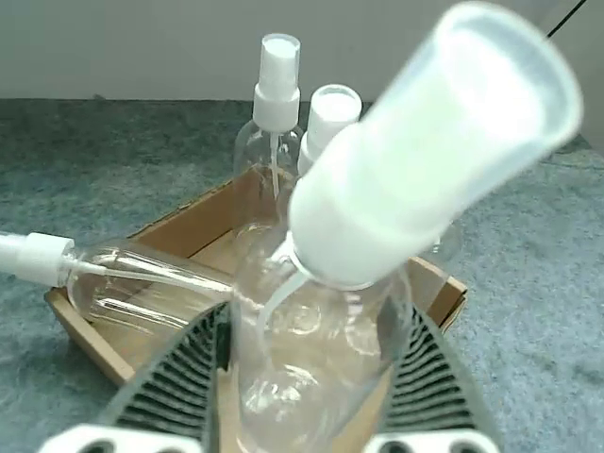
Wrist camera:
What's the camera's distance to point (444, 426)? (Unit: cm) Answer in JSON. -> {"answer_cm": 8.2}
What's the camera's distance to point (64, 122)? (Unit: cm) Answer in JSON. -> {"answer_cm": 35.6}
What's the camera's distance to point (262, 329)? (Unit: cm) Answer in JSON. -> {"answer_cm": 10.4}
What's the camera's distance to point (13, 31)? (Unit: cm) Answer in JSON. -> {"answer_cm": 33.4}
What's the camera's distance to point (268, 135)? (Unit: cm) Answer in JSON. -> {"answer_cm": 21.6}
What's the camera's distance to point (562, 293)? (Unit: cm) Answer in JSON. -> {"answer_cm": 30.2}
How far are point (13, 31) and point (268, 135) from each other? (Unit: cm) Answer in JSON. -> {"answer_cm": 26.7}
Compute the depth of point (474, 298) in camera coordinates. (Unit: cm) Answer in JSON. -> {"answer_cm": 28.7}
